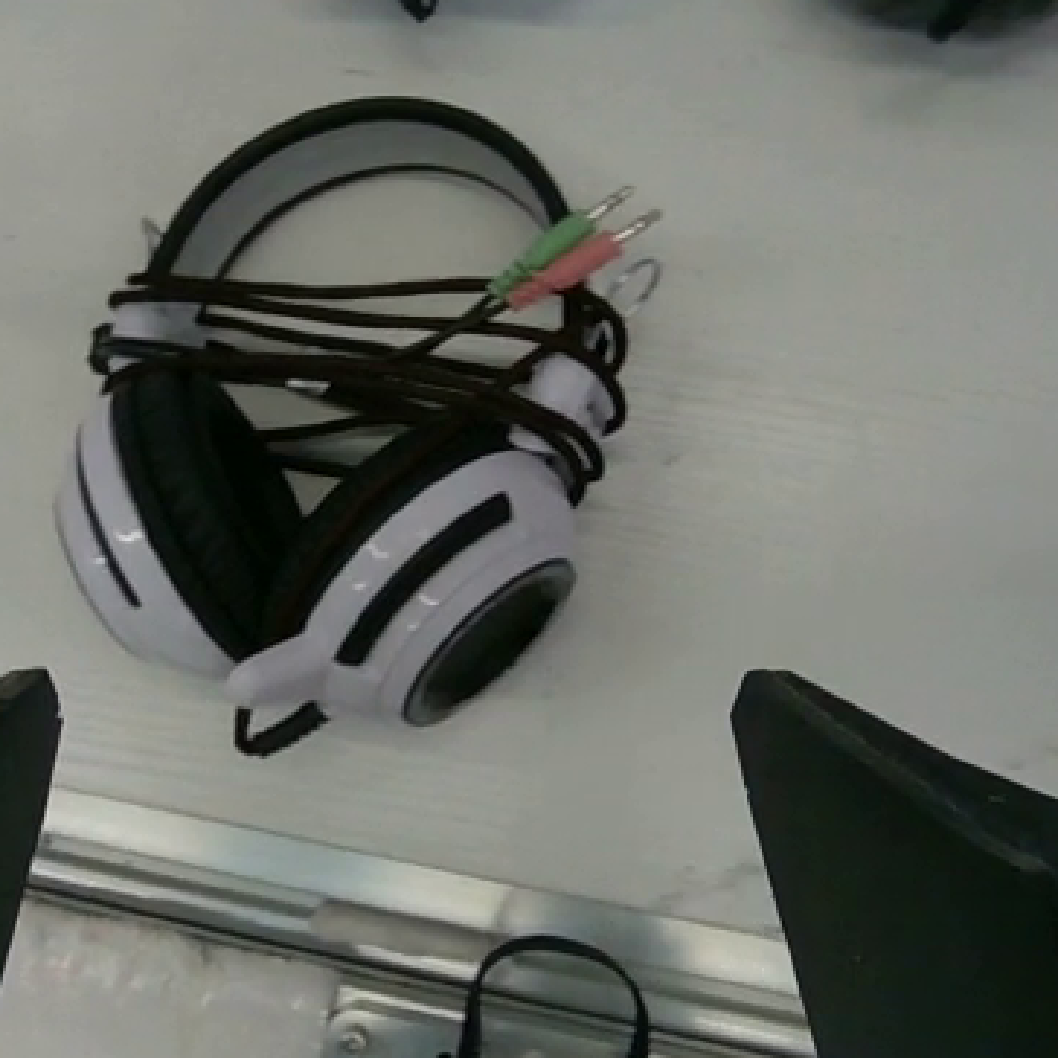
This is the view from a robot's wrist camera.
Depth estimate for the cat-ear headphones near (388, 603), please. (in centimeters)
29.6
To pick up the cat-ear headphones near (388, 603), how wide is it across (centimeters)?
15.4
